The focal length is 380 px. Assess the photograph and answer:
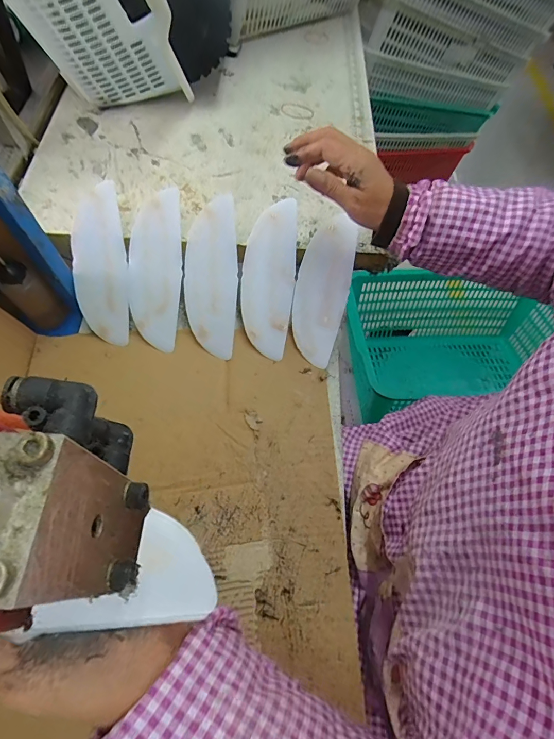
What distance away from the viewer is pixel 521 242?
382 millimetres

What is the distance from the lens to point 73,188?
568mm

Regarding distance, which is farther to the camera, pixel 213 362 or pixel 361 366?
pixel 361 366

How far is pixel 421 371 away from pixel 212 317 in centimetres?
77.2

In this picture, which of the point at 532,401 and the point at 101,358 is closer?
the point at 532,401

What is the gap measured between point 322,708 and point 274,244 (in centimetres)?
49.0

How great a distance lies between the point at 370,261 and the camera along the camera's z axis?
54.8 centimetres

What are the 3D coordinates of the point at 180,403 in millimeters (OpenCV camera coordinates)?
(-123, 44, 489)

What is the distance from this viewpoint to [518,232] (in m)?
0.380

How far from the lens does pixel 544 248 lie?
0.379 metres

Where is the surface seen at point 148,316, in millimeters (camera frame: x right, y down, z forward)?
(-174, -72, 520)

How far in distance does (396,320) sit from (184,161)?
2.458 ft

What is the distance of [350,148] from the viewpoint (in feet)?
1.260

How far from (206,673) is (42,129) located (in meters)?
0.775

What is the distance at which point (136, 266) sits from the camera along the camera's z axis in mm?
523

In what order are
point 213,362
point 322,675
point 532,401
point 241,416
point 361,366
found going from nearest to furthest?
point 532,401 → point 322,675 → point 241,416 → point 213,362 → point 361,366

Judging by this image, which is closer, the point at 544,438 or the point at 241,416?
the point at 544,438

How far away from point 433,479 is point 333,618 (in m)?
0.179

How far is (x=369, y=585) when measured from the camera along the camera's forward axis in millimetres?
458

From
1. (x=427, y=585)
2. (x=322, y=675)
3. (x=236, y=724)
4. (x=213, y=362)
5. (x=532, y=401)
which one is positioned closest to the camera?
(x=236, y=724)

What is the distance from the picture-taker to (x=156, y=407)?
0.489m

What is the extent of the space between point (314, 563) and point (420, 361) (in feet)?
2.794

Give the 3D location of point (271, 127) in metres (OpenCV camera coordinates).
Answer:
(-0.010, -0.421, 0.667)
